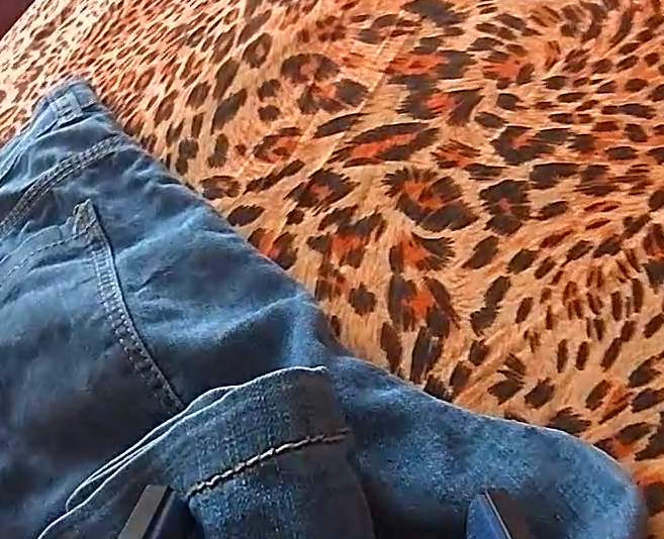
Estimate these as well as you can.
Of the surface at <471, 93> and the surface at <623, 389>, the one nearer the lens is the surface at <623, 389>.
The real-world distance between the surface at <477, 315> and the surface at <623, 389> is approximately 1.9 inches.
Judging by eye, the surface at <281, 401> is 4.7 inches from the camera.
Taking depth into account, the surface at <471, 93> and the surface at <281, 401> are 5.3 inches apart.
The camera is separated from the surface at <581, 352> by 6.1 inches.
The surface at <624, 207> is at a depth of 6.5 inches.
